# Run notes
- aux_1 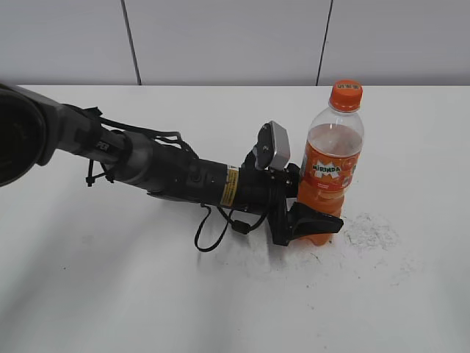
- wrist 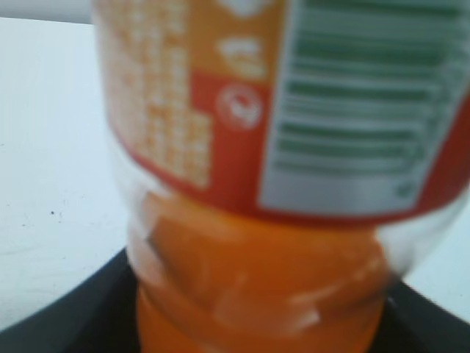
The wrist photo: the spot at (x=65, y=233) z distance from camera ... 16.2 cm
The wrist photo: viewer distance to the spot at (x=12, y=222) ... 16.4 cm
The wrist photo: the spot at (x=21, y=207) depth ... 17.3 cm
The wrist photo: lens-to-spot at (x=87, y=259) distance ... 15.3 cm
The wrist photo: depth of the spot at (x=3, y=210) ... 17.1 cm
